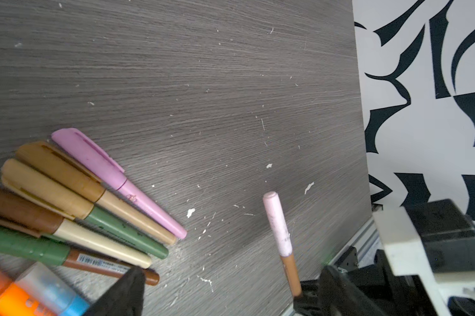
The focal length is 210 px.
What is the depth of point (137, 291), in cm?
9.0
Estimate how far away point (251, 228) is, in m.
0.287
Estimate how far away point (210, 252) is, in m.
0.245
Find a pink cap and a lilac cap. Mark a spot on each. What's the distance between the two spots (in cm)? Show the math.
Pink cap: pixel (271, 197), depth ≈ 16.0 cm
Lilac cap: pixel (72, 141), depth ≈ 15.8 cm
Offset across the image ≈ 15.4 cm
Depth offset = 16.0 - 15.8 = 0.2 cm
Straight-line distance = sqrt(offset across the image^2 + depth offset^2) = sqrt(15.4^2 + 0.2^2) = 15.4 cm
